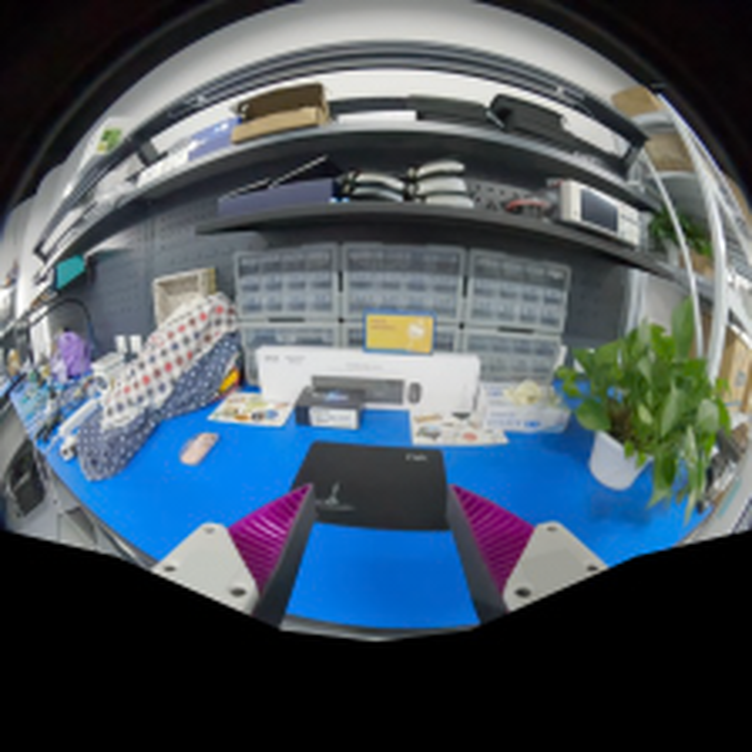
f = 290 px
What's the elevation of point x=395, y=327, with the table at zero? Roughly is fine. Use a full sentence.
Relative to the table, the height of point x=395, y=327 is 0.21 m.
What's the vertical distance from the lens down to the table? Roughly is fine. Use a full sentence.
The camera is 0.36 m above the table.
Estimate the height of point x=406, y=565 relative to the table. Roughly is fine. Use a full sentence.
Point x=406, y=565 is 0.00 m above the table.
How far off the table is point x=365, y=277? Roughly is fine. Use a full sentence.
Point x=365, y=277 is 0.31 m above the table.
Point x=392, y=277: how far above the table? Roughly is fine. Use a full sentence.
Relative to the table, the height of point x=392, y=277 is 0.31 m.
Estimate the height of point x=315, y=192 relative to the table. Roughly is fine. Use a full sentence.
Relative to the table, the height of point x=315, y=192 is 0.50 m.
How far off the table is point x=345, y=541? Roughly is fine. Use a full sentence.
Measured up from the table, point x=345, y=541 is at 0.00 m.
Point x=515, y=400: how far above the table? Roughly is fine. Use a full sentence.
Point x=515, y=400 is 0.07 m above the table.
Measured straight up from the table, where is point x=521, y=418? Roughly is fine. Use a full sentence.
Point x=521, y=418 is 0.04 m above the table.
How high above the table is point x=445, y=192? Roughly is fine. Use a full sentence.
Relative to the table, the height of point x=445, y=192 is 0.51 m.
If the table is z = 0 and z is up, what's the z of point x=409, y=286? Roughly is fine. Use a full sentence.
Point x=409, y=286 is 0.29 m above the table.
